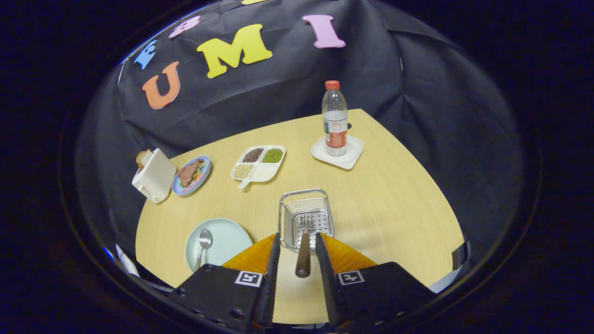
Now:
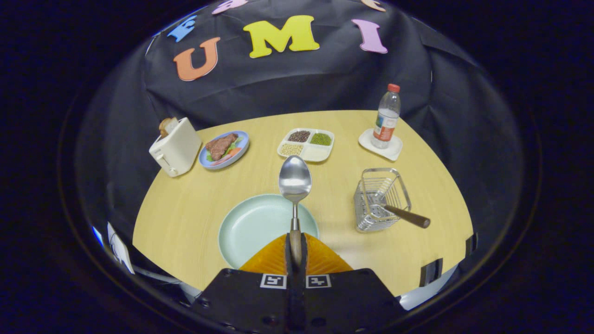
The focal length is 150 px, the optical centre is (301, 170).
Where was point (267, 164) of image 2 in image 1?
[224, 188]
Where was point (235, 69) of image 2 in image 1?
[197, 91]
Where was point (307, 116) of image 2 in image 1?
[267, 130]
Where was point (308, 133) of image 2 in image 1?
[261, 151]
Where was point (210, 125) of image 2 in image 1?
[184, 149]
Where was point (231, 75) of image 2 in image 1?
[194, 99]
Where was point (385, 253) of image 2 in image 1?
hidden
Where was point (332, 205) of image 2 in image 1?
[273, 227]
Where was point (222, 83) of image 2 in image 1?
[188, 108]
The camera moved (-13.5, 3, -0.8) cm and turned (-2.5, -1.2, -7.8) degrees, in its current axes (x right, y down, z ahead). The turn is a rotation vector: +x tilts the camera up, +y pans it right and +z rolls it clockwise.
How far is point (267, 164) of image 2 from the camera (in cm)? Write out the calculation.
In image 1: (224, 188)
Lens distortion: too large to triangulate
Depth by eye ≈ 42.7 cm
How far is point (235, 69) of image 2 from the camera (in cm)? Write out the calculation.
In image 1: (197, 91)
Lens distortion: too large to triangulate
Depth by eye ≈ 53.5 cm
